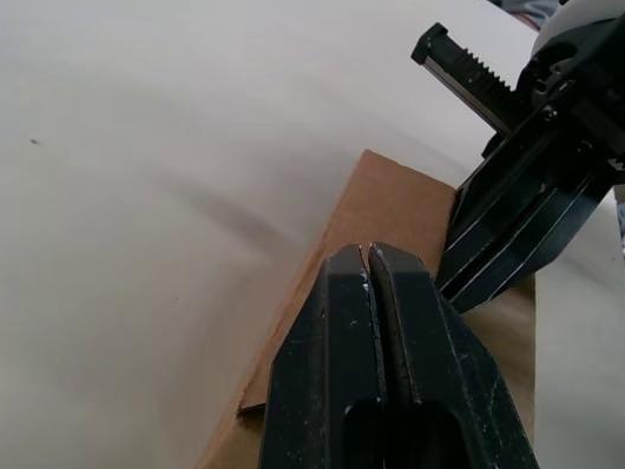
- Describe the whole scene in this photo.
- A brown, flat-sided object that looks like cardboard lies on a pale surface. Black gripper fingers reach in from the bottom edge, and another black mechanical device comes in from the upper right.
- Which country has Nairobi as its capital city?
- Nairobi is the capital city of Kenya.
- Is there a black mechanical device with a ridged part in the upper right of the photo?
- Yes, a black mechanical device with a ridged part is in the upper right.
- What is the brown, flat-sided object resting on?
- It is resting on a white surface.
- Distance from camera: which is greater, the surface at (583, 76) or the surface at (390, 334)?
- The surface at (583, 76).
